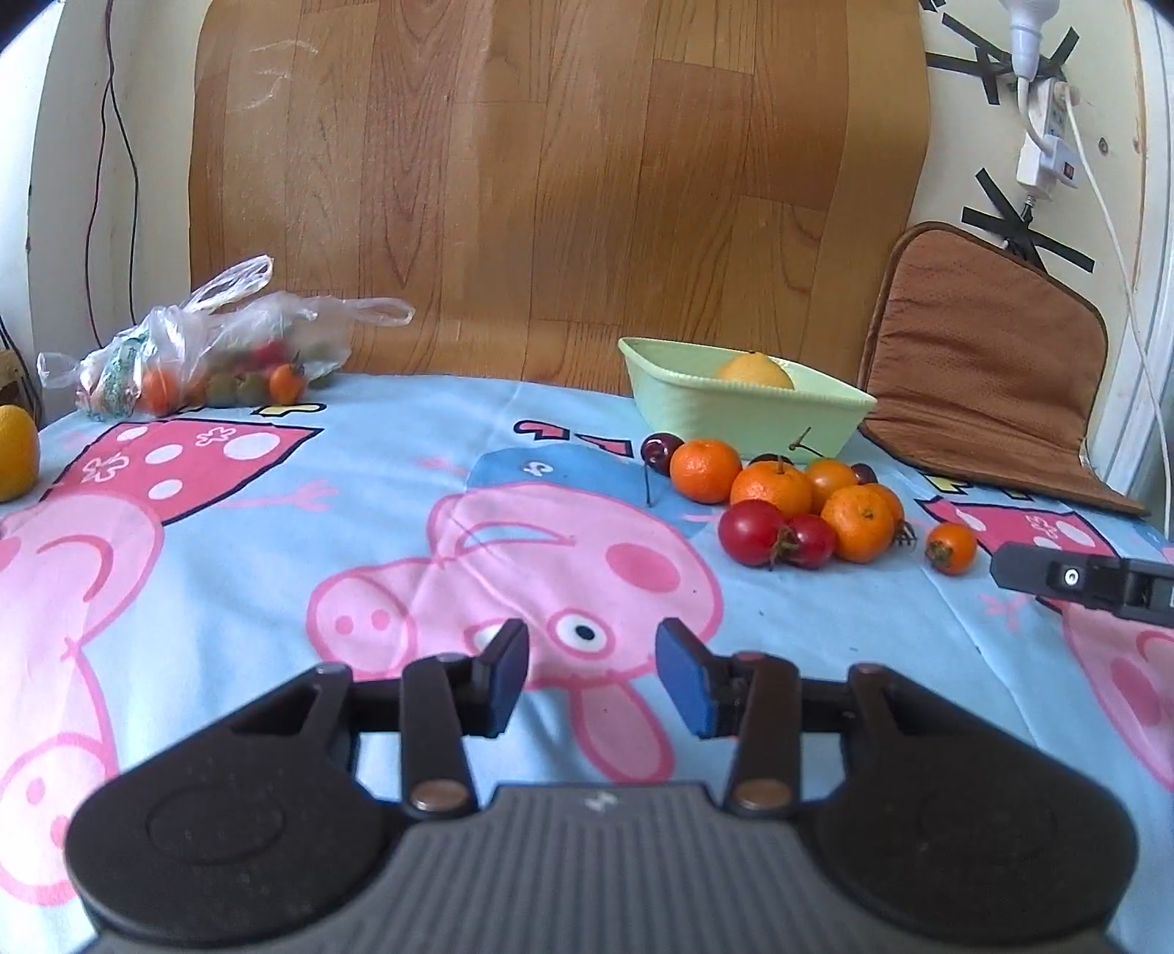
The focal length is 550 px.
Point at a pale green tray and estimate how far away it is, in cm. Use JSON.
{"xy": [679, 395], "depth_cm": 31.7}
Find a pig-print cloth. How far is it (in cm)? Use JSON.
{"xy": [588, 571], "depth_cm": 22.3}
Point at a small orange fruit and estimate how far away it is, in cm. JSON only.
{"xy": [703, 468], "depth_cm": 27.6}
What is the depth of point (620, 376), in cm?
49.6
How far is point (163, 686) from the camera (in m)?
0.130
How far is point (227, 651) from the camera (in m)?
0.150
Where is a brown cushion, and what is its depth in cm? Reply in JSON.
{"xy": [984, 359], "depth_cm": 46.5}
